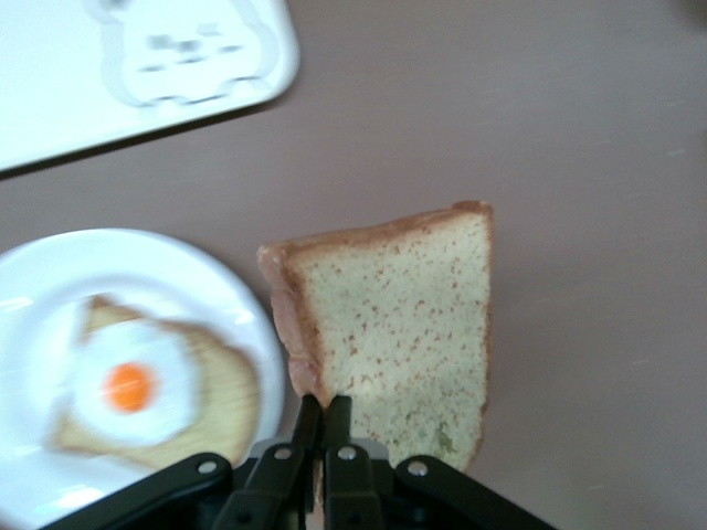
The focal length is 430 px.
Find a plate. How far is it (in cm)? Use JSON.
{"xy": [152, 273], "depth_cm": 30.2}
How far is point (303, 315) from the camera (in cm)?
16.0
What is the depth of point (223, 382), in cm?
29.8
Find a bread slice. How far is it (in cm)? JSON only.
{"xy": [381, 308], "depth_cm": 17.1}
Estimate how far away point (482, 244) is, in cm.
18.5
